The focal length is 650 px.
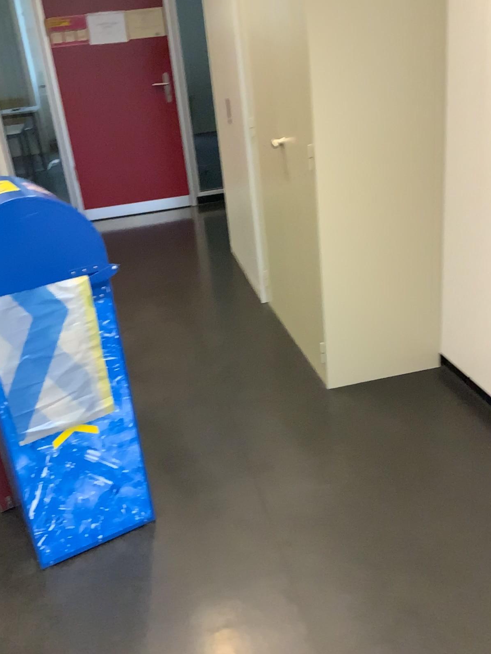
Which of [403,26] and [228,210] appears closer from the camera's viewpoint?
[403,26]

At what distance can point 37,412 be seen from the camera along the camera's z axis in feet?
5.86

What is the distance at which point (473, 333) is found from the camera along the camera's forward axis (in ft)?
8.08

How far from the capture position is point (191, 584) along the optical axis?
6.04 ft

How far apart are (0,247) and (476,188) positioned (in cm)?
158

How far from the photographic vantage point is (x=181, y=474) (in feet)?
7.57

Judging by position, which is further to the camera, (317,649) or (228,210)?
(228,210)

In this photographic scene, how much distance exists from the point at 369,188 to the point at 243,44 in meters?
1.10

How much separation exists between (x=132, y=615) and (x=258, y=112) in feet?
7.20

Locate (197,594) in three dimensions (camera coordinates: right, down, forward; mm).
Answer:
(-131, 728, 1808)

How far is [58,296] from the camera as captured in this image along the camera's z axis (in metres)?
1.71

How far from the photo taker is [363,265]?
254 cm

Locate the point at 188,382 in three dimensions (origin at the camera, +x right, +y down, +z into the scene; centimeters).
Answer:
(-25, 24, 288)

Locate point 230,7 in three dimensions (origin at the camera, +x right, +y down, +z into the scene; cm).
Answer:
(-7, -156, 315)

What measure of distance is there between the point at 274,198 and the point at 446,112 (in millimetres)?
948

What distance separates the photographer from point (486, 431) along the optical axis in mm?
2350

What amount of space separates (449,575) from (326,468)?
0.58 meters

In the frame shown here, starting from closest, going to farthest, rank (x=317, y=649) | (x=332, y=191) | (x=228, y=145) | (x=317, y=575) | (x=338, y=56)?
(x=317, y=649) → (x=317, y=575) → (x=338, y=56) → (x=332, y=191) → (x=228, y=145)

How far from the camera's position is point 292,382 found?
2.81 metres

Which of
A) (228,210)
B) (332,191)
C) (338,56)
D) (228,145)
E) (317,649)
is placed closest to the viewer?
(317,649)

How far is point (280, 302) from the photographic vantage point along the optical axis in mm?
3301

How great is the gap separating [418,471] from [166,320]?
68.2 inches
